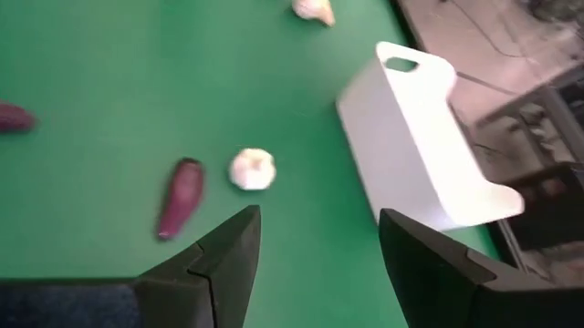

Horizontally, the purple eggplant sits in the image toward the left.
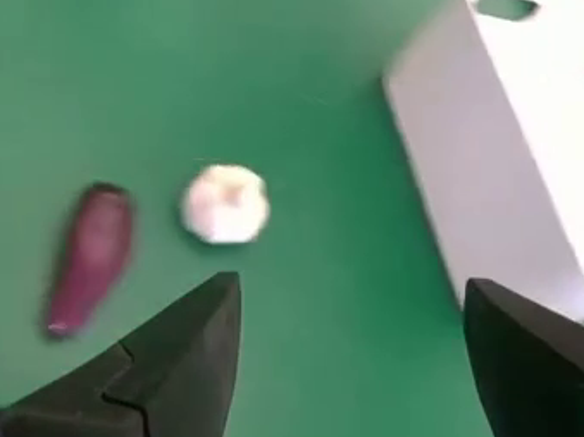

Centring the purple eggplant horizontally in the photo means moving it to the right.
